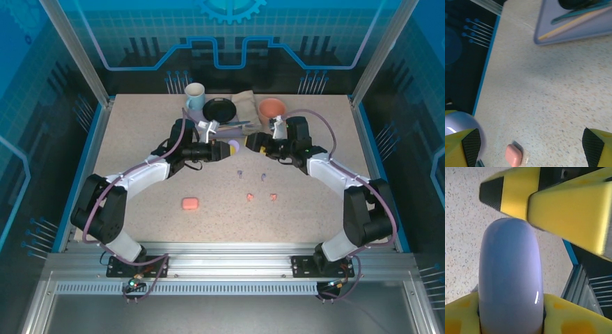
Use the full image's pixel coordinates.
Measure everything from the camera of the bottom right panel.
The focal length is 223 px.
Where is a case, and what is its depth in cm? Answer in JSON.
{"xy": [509, 277], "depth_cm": 6.4}
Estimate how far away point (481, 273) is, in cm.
6.8
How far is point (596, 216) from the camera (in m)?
0.102
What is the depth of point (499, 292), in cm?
6.4
